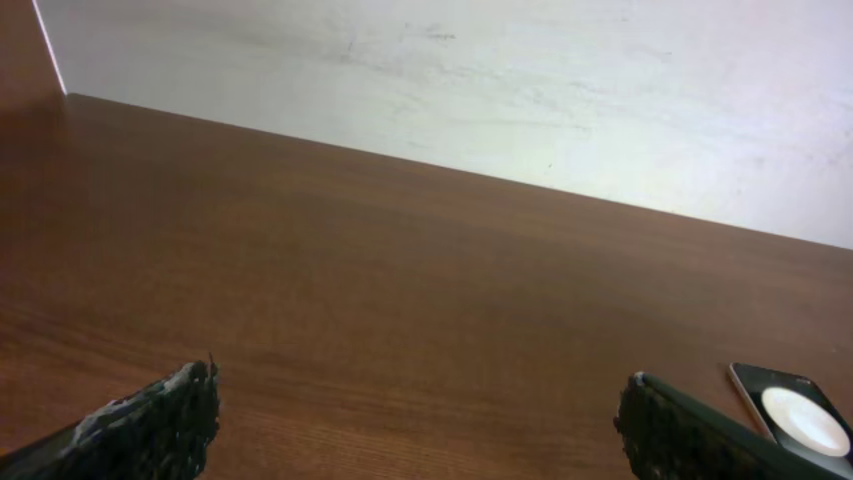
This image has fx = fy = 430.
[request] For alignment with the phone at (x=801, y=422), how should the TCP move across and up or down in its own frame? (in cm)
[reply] Move the gripper 28.2cm right and 19.2cm down.
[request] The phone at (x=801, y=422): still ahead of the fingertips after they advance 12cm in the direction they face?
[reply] yes
